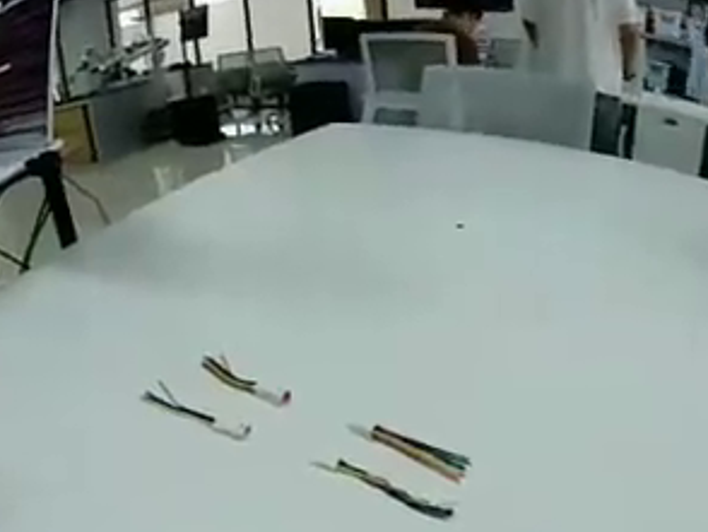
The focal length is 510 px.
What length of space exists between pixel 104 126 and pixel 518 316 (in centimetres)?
497.4

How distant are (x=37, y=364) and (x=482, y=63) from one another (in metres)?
2.479

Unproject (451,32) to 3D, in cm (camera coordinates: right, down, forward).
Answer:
(48.7, -115.9, 229.3)

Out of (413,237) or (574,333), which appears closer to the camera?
(574,333)

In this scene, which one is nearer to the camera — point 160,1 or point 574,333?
point 574,333

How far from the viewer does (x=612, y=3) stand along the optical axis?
2037 mm

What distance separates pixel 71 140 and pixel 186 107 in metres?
1.205

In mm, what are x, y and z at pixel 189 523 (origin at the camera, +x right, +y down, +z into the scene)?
(-93, 145, 252)

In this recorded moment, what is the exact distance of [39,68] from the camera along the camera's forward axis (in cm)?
55.9

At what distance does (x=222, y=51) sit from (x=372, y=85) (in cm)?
394.1

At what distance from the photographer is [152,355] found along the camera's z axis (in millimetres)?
405

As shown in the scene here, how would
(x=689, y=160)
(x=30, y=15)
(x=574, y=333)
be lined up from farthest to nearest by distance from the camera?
(x=689, y=160) → (x=30, y=15) → (x=574, y=333)

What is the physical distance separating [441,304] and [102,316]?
334 mm

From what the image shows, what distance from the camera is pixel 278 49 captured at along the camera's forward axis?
5.252 metres

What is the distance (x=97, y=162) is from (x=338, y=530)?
197.62 inches

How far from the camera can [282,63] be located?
204.04 inches

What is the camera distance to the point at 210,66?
522.7cm

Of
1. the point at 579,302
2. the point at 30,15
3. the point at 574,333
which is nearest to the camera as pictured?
the point at 574,333

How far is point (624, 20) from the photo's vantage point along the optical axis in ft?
6.814

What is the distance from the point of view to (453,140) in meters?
1.092

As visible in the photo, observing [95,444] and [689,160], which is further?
[689,160]

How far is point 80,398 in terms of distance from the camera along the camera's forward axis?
35.5cm

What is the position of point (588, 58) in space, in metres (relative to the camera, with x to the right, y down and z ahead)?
(1.144, -1.051, 2.167)
